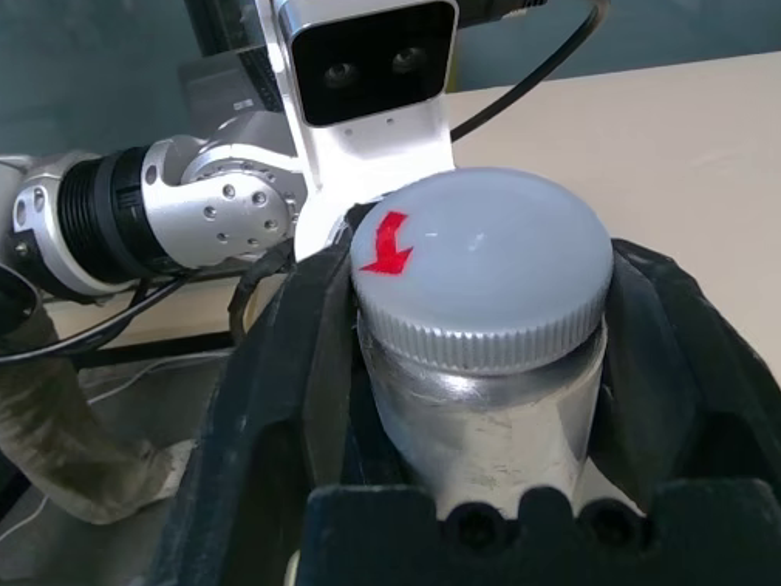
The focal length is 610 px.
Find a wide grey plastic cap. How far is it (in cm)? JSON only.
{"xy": [484, 265], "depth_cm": 11.2}
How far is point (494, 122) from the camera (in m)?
0.666
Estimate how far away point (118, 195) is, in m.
0.242
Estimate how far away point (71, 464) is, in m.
0.834
